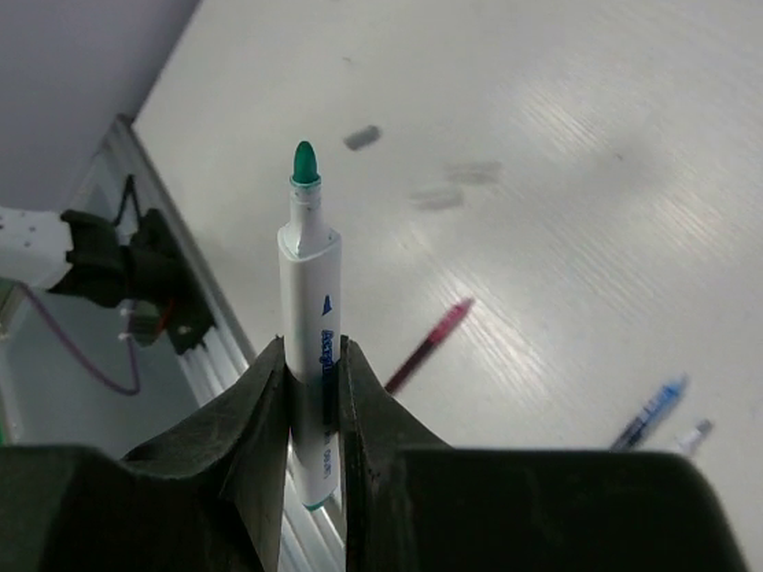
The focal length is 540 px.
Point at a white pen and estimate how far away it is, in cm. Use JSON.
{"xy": [310, 246], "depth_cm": 10.0}
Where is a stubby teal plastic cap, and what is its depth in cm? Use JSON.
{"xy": [303, 158], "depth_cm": 9.4}
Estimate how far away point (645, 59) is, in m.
0.35
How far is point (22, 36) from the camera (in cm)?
65.7
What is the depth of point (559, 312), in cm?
37.2
